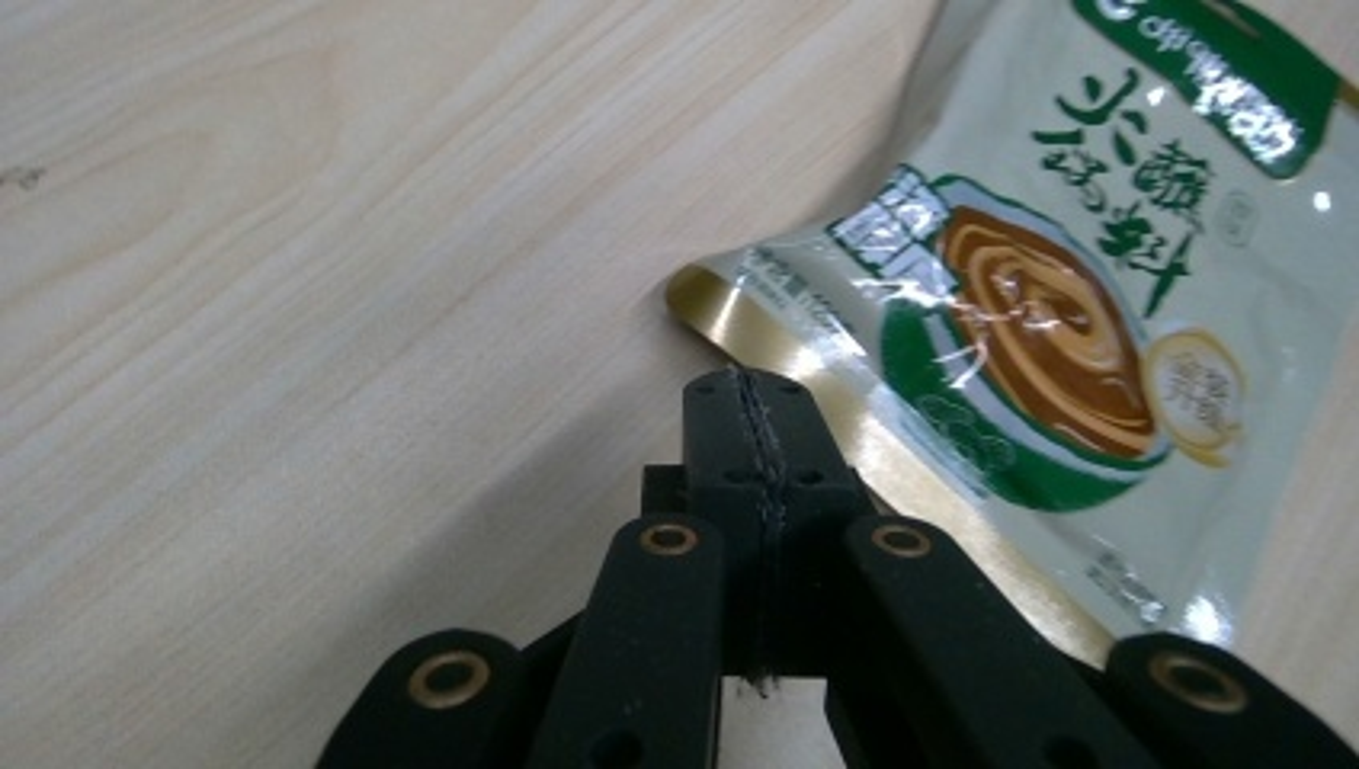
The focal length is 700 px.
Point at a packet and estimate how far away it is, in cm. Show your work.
Location: (1059, 325)
Endpoints: (905, 104), (1297, 454)
Span in the image = sqrt((1297 - 905)^2 + (454 - 104)^2) = 526 px
Physical span: about 11.7 cm
Distance = focal length * physical span / span in the image = 700 * 11.7 / 526 = 15.6 cm
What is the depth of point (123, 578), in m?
0.11
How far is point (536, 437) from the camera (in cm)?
13.0
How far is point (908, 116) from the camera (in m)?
0.16
